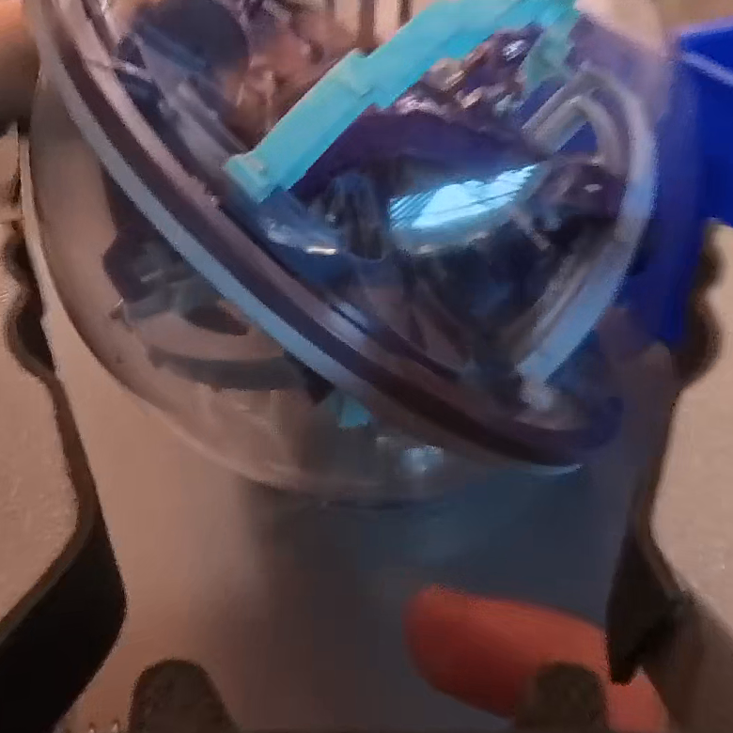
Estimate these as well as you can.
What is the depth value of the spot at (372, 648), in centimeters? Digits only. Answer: 18.9
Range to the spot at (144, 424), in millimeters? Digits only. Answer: 244
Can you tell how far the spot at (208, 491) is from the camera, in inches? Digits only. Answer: 8.8
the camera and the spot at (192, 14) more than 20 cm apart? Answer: No
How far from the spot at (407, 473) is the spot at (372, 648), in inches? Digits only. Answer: 3.0
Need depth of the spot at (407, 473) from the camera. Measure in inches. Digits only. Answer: 5.1
